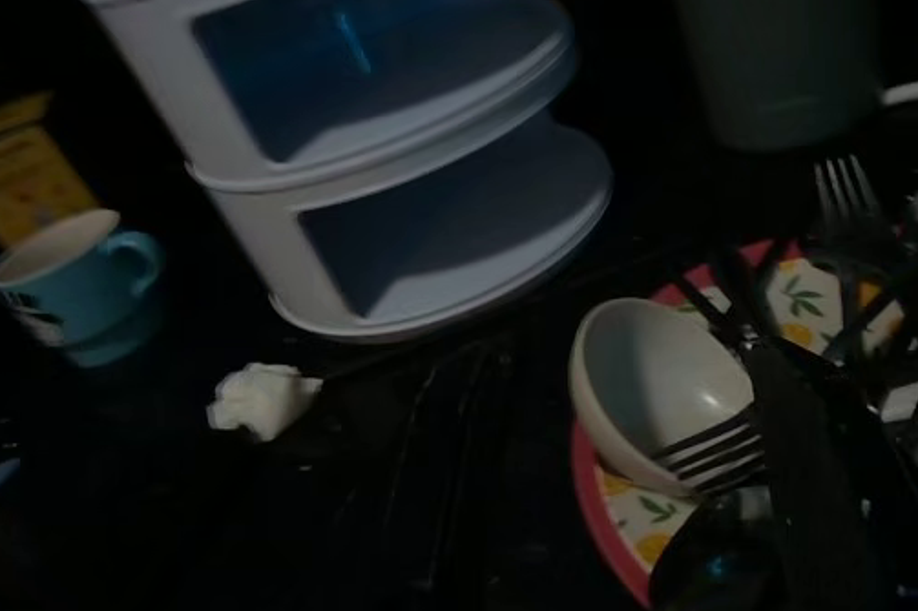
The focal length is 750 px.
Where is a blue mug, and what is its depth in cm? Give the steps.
Location: (72, 283)
Edges: (38, 231), (146, 340)
Size in the image = √((146 − 38)² + (340 − 231)²) = 153 px
Physical size ≈ 10.0 cm
Distance from the camera = focal length × physical size / size in the image = 750 × 10.0 / 153 = 49.0 cm
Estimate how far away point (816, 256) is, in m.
0.360
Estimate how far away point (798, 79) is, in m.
0.431
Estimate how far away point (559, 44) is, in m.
0.404
